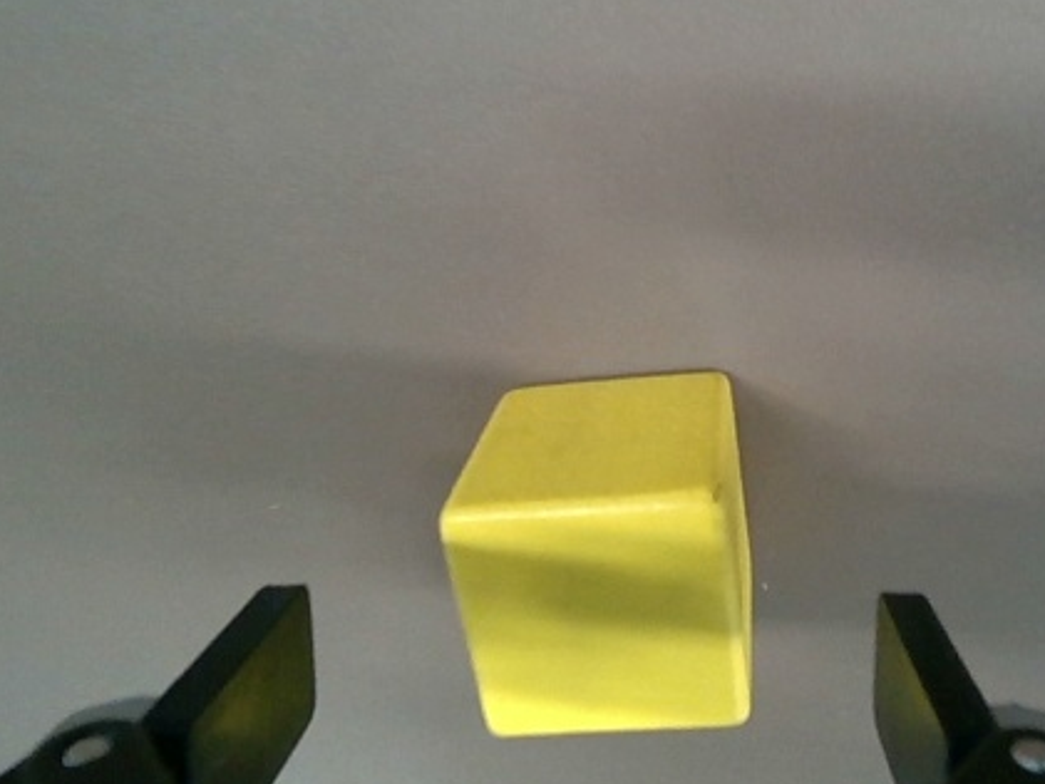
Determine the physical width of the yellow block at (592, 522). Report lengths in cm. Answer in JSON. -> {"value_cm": 5.1}
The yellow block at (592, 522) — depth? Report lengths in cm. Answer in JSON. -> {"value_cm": 15.9}
